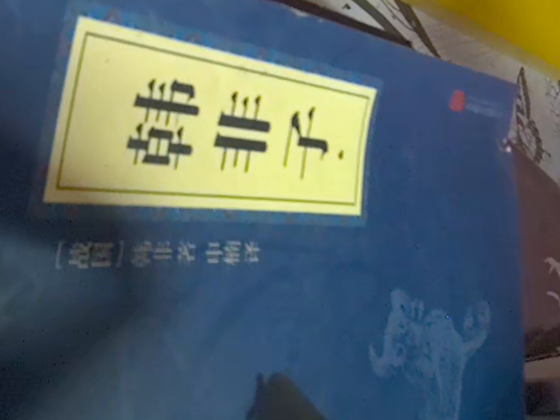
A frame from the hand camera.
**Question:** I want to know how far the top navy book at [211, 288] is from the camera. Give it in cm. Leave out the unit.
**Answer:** 12.5

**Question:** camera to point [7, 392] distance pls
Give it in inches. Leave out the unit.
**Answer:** 3.6

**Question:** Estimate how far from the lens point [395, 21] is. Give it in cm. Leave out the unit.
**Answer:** 31.2

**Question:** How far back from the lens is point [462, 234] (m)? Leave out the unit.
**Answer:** 0.201

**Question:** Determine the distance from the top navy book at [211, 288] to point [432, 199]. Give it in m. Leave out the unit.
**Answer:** 0.085

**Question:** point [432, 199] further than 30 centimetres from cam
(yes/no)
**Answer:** no

